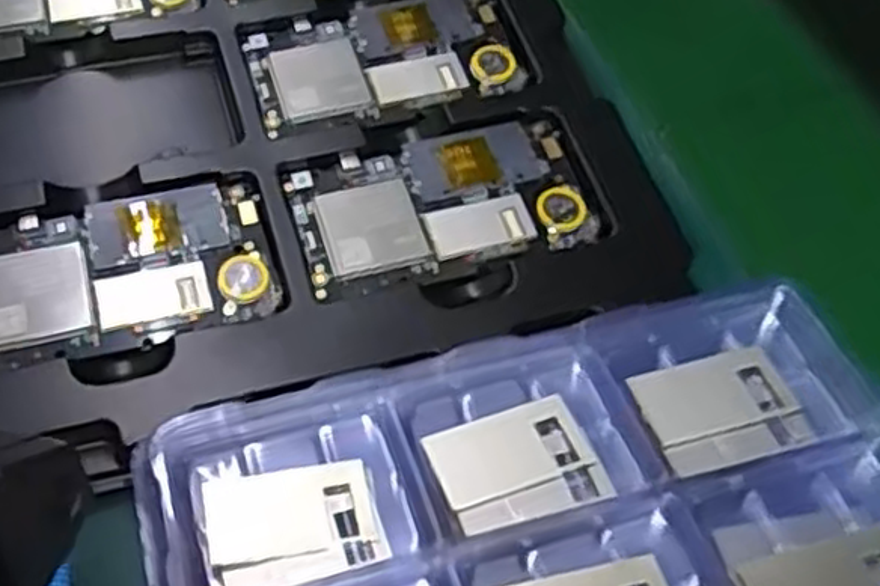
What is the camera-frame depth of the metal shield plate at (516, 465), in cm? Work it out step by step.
Edges: (440, 490), (589, 442)
Actual size across the view ≈ 4.3 cm
Apparent size = sqrt((589 - 440)^2 + (490 - 442)^2) = 157 px
Focal length ≈ 960 px
Distance from the camera = focal length * actual size / apparent size = 960 * 4.3 / 157 = 26.3 cm
